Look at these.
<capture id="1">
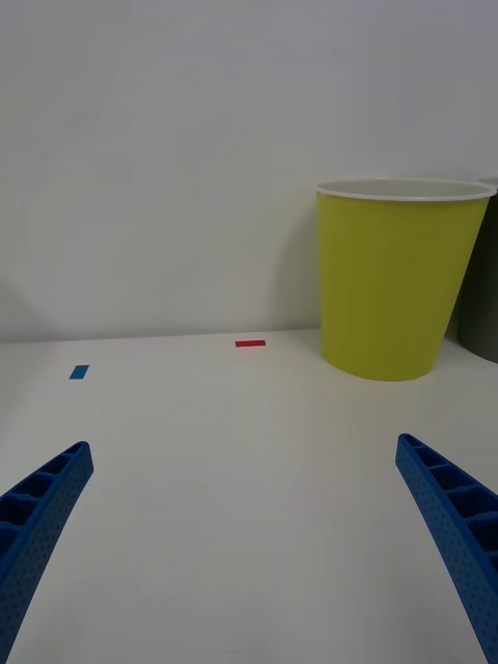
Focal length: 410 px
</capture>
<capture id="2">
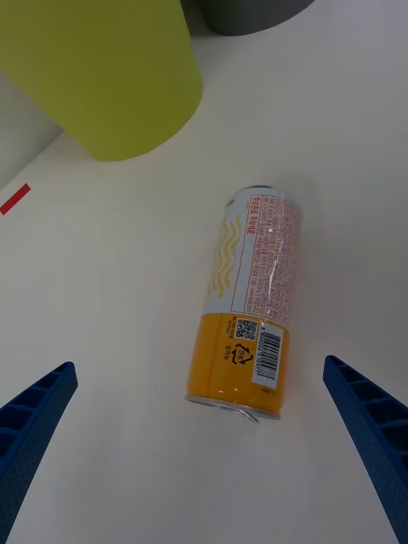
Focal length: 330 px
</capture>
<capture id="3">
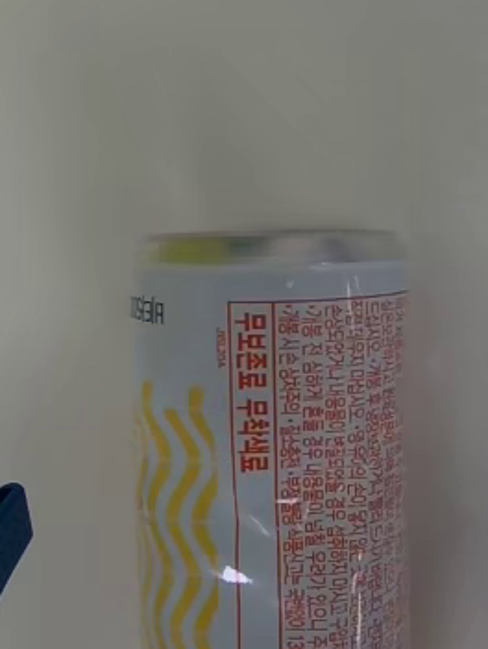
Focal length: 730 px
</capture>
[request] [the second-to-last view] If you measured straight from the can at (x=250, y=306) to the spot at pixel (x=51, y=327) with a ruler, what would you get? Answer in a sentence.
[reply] The distance of the can at (x=250, y=306) from the spot at pixel (x=51, y=327) is about 0.197 meters.
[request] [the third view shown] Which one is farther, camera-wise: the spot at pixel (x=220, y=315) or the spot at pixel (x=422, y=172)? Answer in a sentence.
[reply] Of the spot at pixel (x=220, y=315) and the spot at pixel (x=422, y=172), the camera is farther from the spot at pixel (x=422, y=172).
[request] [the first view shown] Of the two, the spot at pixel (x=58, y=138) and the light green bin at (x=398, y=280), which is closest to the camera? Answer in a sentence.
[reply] The spot at pixel (x=58, y=138) and the light green bin at (x=398, y=280) differ in depth, and the closer of them is the light green bin at (x=398, y=280).
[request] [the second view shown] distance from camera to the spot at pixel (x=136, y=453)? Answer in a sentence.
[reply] The depth of the spot at pixel (x=136, y=453) is 0.211 meters.
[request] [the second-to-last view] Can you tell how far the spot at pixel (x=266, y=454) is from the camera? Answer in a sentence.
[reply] The range from the camera to the spot at pixel (x=266, y=454) is 0.183 meters.
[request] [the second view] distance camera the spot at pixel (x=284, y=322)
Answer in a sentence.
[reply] The distance from the camera to the spot at pixel (x=284, y=322) comes out to 0.182 meters.
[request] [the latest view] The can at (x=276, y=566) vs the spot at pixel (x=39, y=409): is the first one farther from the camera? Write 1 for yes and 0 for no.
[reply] 0
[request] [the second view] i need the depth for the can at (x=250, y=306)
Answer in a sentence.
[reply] The range from the camera to the can at (x=250, y=306) is 0.179 meters.
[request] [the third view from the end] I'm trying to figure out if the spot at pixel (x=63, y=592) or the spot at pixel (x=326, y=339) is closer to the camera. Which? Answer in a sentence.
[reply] In the depth comparison of the spot at pixel (x=63, y=592) and the spot at pixel (x=326, y=339), the closer one is the spot at pixel (x=63, y=592).
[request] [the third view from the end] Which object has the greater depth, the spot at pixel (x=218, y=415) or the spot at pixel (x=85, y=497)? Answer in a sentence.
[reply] Measured from the camera, the farther of the spot at pixel (x=218, y=415) and the spot at pixel (x=85, y=497) is the spot at pixel (x=218, y=415).
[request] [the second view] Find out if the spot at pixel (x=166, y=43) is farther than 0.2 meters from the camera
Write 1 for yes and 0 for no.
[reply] 1
